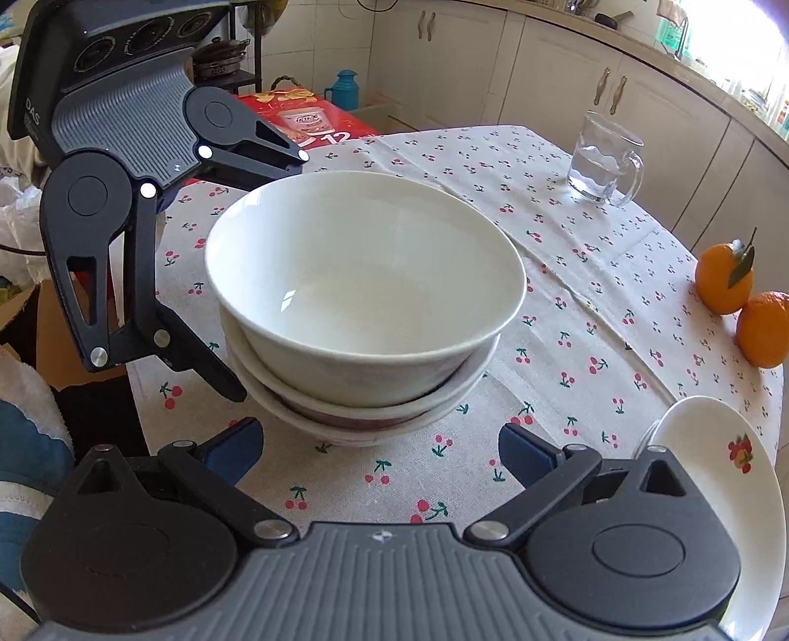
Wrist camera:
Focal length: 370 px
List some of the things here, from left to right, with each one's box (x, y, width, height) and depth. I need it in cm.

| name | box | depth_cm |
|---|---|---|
| dark cooking pot | [192, 36, 58, 44] | 94.8 |
| white ceramic bowl | [205, 172, 320, 236] | 16.3 |
| white plate | [226, 344, 256, 103] | 12.0 |
| red cardboard box | [240, 87, 138, 63] | 46.6 |
| blue thermos jug | [324, 69, 35, 42] | 134.8 |
| white kitchen cabinet | [368, 0, 138, 129] | 120.9 |
| white kitchen cabinet | [500, 19, 123, 134] | 85.0 |
| clear glass mug | [567, 111, 77, 96] | 31.7 |

